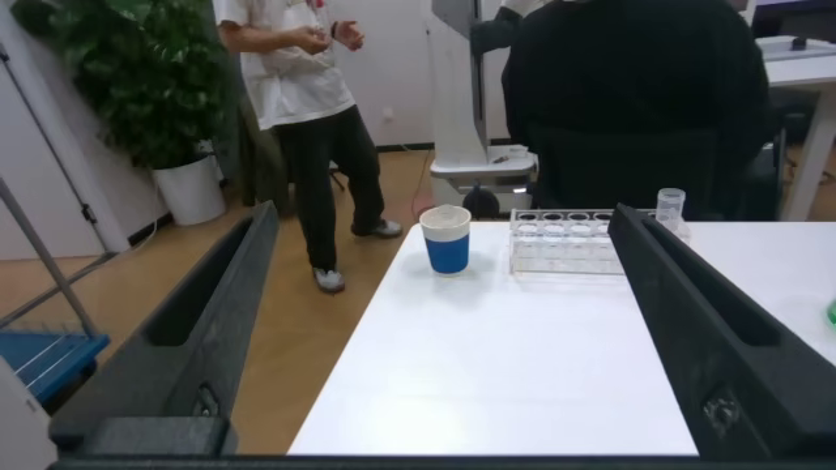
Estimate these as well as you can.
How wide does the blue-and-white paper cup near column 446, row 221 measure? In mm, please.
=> 62 mm
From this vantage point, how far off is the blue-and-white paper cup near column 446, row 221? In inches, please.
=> 26.0 in
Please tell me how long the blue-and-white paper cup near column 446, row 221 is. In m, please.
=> 0.107 m
